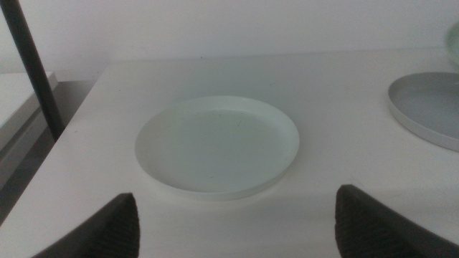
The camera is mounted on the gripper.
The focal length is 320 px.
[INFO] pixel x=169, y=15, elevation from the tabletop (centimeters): 8.7
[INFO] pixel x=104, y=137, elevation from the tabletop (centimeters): 0.0
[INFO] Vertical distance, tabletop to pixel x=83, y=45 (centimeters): 3.8
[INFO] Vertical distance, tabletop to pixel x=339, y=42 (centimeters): 2.1
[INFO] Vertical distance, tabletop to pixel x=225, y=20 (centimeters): 7.2
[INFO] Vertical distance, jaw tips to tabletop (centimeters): 14.1
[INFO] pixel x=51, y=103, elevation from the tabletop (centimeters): 4.6
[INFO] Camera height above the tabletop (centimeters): 23.3
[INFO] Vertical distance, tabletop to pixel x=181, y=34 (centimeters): 5.0
